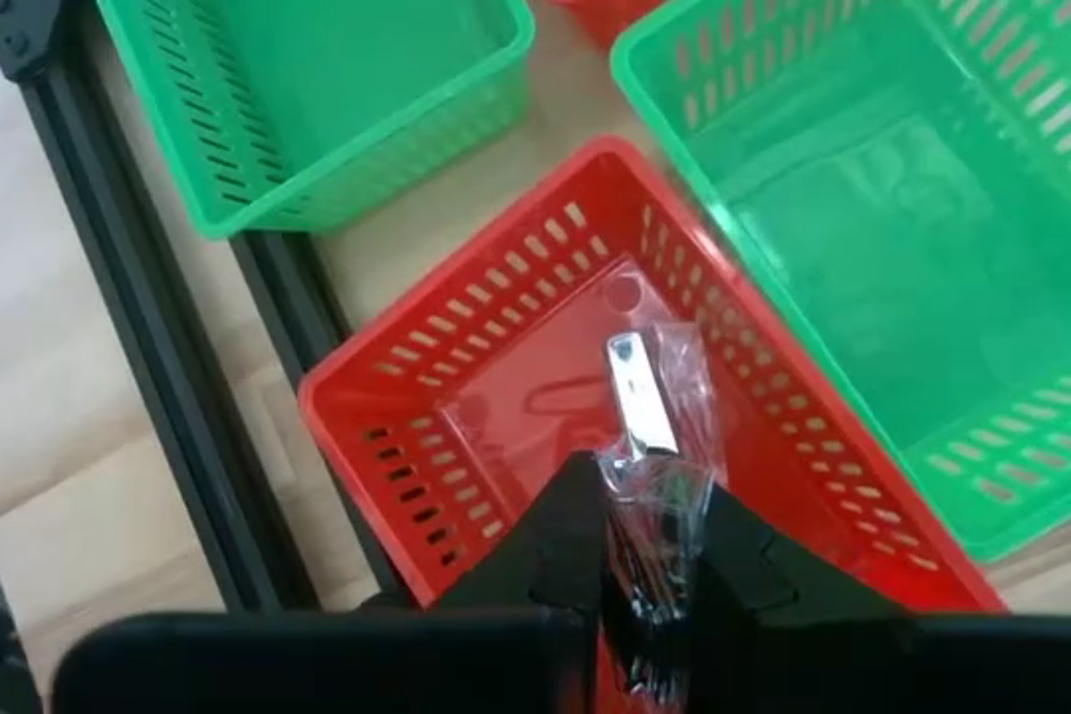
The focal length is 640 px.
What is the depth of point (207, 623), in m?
0.034
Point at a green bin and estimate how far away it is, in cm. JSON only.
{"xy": [318, 98], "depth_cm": 24.0}
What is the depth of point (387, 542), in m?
0.169
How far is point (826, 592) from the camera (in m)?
0.062
